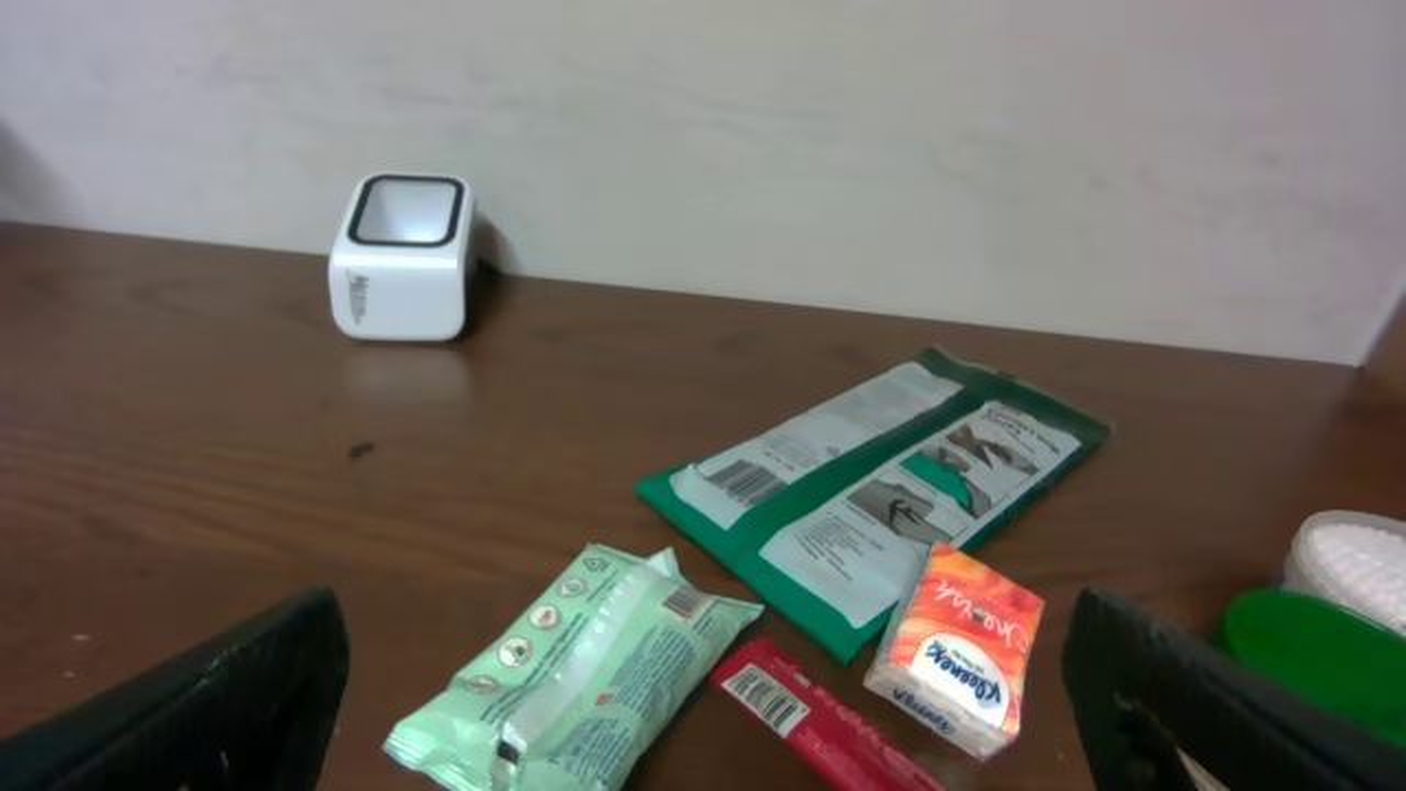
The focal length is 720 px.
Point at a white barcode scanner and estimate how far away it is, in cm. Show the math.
Pixel: (400, 255)
Edges: (330, 257), (471, 257)
Apparent size = 471 - 330 = 141 px
Real size ≈ 9.1 cm
Distance from the camera = focal length × real size / apparent size = 720 × 9.1 / 141 = 46.5 cm
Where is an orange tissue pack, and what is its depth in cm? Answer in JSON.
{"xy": [967, 640], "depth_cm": 27.2}
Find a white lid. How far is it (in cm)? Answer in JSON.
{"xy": [1352, 552], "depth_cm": 26.9}
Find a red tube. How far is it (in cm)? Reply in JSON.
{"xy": [824, 726], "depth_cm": 26.7}
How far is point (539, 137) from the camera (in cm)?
56.8
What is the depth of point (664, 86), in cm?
54.4
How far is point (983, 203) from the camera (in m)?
0.57
